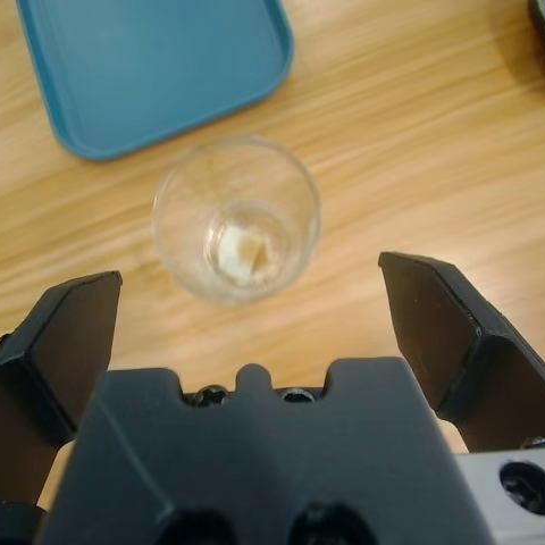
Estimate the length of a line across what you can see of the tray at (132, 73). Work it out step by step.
Physical size: about 17.1 cm
Edge pixels: (39, 80), (283, 80)
Size in pixels = 283 - 39 = 244 px
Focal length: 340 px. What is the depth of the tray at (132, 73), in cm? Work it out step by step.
Depth = focal length * physical size / size in pixels = 340 * 17.1 / 244 = 23.8 cm
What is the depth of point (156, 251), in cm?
23.1
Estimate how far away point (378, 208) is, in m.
0.22
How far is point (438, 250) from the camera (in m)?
0.21
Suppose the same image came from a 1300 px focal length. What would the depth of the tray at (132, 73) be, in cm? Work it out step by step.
Depth = focal length * physical size / size in pixels = 1300 * 17.1 / 244 = 91.1 cm
